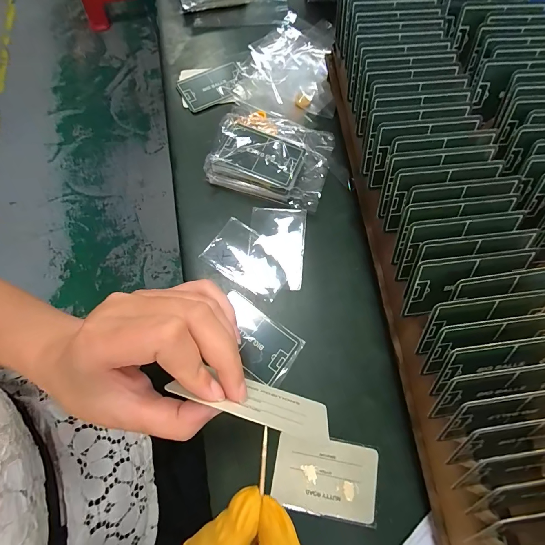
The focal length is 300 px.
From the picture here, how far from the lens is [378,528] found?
241 millimetres

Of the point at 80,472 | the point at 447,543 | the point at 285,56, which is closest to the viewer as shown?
the point at 447,543

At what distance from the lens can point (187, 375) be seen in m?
0.139

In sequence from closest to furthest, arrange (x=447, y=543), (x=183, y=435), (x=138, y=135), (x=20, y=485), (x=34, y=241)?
(x=183, y=435), (x=20, y=485), (x=447, y=543), (x=34, y=241), (x=138, y=135)

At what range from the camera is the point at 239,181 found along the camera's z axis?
317mm

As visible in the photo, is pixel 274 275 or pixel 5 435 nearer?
pixel 5 435

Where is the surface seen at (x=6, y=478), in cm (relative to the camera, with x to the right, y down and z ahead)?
(-17.0, 13.2, 19.2)

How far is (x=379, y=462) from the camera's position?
256 millimetres

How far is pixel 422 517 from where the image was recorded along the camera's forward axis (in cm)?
24.4

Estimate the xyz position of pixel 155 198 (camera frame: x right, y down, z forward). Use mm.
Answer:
(-456, -288, 1165)

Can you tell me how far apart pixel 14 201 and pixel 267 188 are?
1335 millimetres

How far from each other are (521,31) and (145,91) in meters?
1.470

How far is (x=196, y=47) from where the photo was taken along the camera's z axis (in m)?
0.398

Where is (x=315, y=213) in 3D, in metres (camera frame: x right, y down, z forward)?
(0.047, -0.064, 0.324)

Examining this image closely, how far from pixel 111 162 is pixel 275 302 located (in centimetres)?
123.0

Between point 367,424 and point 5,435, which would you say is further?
point 367,424

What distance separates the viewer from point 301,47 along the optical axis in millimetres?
382

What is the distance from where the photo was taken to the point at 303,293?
0.301 metres

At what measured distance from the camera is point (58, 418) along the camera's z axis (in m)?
0.303

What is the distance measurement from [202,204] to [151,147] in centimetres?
109.6

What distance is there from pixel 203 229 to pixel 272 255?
0.257 ft

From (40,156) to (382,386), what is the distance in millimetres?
1547

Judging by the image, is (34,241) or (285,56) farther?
(34,241)
